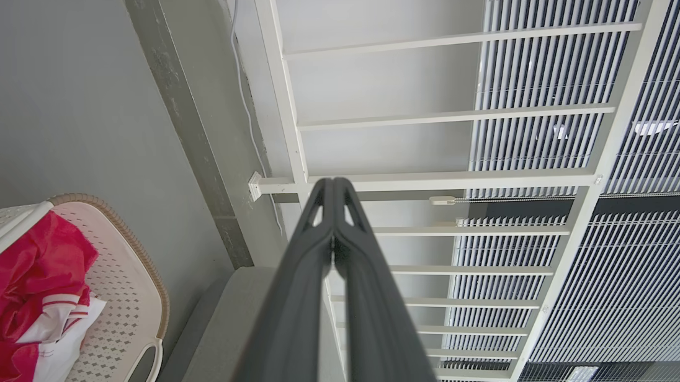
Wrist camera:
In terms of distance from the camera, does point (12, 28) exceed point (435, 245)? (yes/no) No
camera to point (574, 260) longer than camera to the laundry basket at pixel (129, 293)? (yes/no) Yes
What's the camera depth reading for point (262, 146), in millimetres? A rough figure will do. Roughly 1041 millimetres
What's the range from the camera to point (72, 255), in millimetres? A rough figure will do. Roughly 368 millimetres
